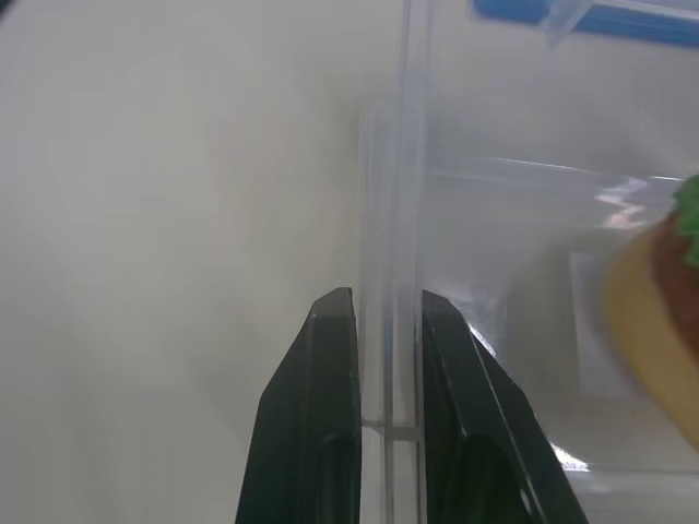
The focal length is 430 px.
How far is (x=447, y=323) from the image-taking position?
0.249 ft

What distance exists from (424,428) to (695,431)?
8.7cm

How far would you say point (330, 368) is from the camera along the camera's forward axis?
6.6 centimetres

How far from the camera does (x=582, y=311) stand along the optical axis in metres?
0.14

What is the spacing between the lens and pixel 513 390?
0.07m

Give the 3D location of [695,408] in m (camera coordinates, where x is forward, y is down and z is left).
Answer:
(0.107, 0.037, -0.087)

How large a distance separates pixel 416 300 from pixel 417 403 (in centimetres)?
1.9

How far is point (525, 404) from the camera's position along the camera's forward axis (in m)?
0.06

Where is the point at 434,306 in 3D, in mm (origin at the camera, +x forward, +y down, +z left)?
(81, 8, -16)

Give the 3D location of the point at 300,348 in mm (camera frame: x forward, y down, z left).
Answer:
(71, 14, 8)

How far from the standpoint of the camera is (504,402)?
0.06 m

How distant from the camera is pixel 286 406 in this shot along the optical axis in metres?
0.06

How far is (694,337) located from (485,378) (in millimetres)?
77

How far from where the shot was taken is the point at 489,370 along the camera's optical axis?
0.07 m

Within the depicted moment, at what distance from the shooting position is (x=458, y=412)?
0.199 feet
